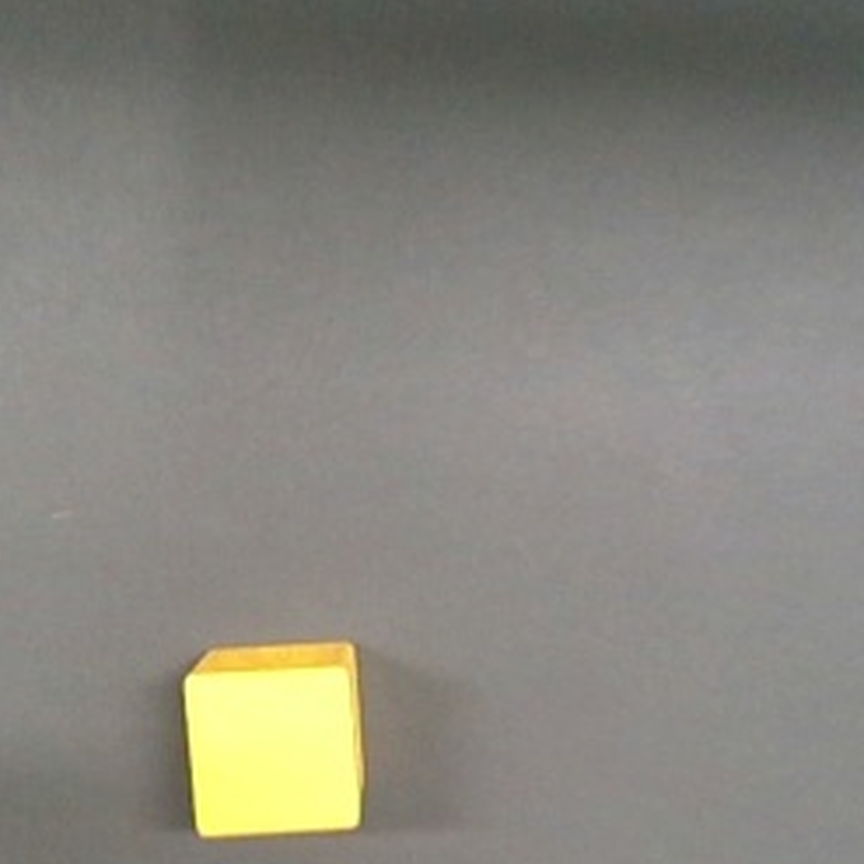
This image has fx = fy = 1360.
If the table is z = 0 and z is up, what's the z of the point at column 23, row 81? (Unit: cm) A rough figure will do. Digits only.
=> 0
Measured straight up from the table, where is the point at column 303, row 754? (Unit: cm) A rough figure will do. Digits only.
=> 5
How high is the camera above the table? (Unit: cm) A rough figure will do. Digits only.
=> 45
